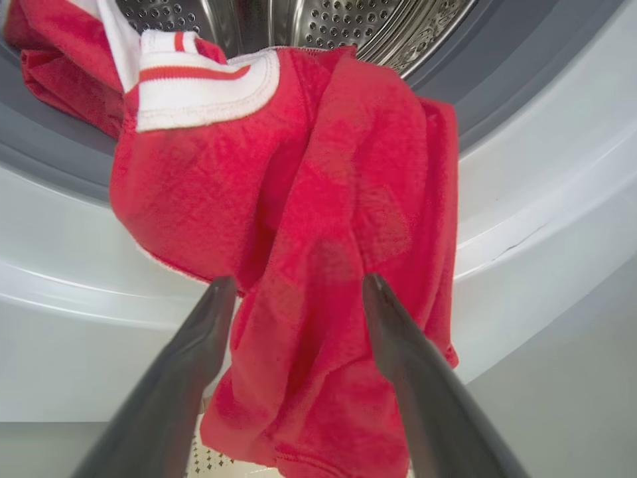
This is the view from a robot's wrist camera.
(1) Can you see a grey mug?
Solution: No.
(2) Locate the grey gasket and estimate the distance from the camera (cm).
Solution: column 6, row 140, 13 centimeters
